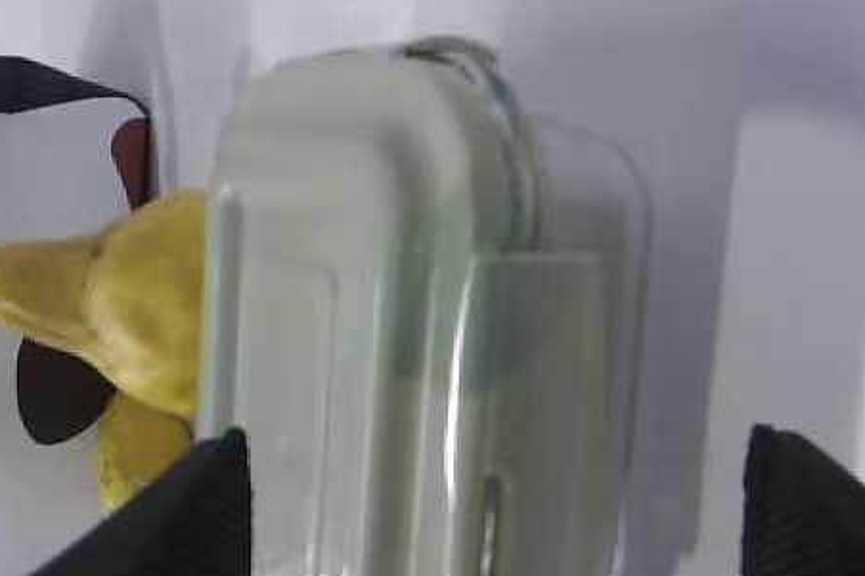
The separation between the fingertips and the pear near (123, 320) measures 17.4 cm.
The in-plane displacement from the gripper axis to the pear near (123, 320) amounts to 9.9 cm left and 4.1 cm down.
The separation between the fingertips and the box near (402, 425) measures 2.9 cm.
